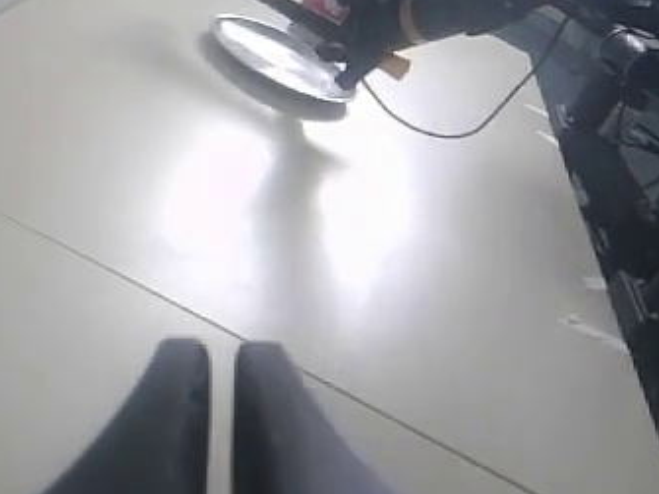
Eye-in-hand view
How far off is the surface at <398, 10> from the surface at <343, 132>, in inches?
5.8 in
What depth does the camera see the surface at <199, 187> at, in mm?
820 mm
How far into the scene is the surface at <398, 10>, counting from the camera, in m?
1.049 m
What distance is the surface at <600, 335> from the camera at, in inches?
38.2 in
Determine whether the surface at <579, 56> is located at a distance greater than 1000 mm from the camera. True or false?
True
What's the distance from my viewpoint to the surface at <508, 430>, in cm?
75.1 cm
